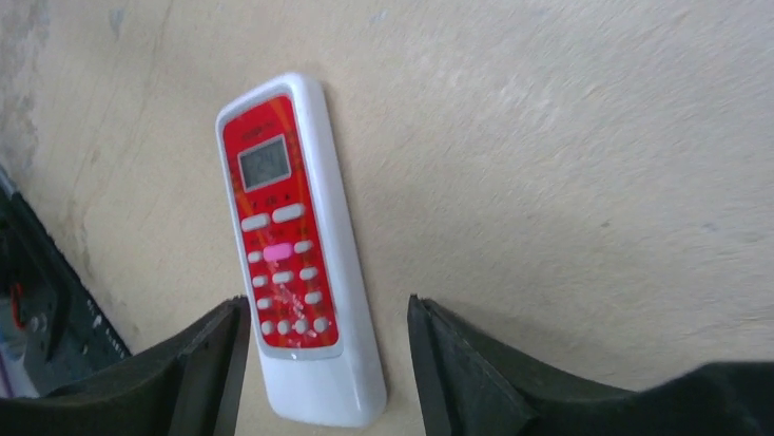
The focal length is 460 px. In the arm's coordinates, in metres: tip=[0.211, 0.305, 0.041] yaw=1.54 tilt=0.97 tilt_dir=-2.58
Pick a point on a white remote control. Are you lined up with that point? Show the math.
White remote control: at (312, 327)
Where the gripper would land if lowered vertically: (357, 290)
Gap right in the picture ≈ -0.018 m
Gap up in the picture ≈ -0.016 m
Picture right, in the arm's axes = (cos(yaw), sin(yaw)) = (cos(1.54), sin(1.54)) = (0.031, 1.000)
Picture up, in the arm's axes = (-sin(yaw), cos(yaw)) = (-1.000, 0.031)
Move = gap right × picture right + gap up × picture up = -0.018 × (0.031, 1.000) + (-0.016) × (-1.000, 0.031) = (0.015, -0.018) m
Target = tip + move = (0.211, 0.305) + (0.015, -0.018) = (0.226, 0.287) m
Length of the move = √(0.015² + (-0.018)²) = 0.023 m
Lined up (within 0.02 m)? 0.023 ≥ 0.02, so no
